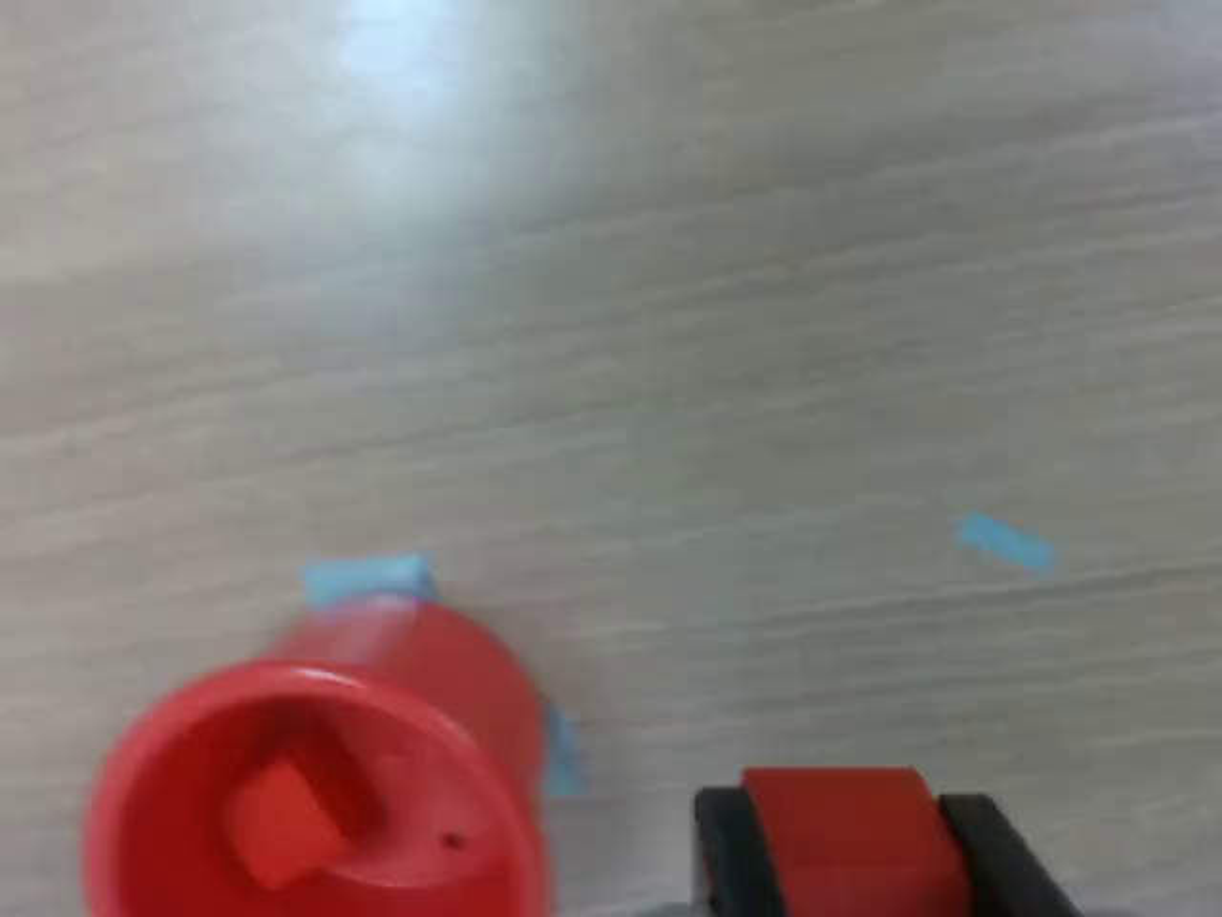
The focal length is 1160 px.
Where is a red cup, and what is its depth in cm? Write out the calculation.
Position in the image: (426, 702)
Endpoints: (111, 756), (543, 756)
Span in pixels = 543 − 111 = 432 px
Physical span ≈ 9.2 cm
Depth = focal length × physical span ÷ span in pixels = 1160 × 9.2 ÷ 432 = 24.7 cm
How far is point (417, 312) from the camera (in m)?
0.28
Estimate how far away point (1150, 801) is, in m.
0.30
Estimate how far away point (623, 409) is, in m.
0.29
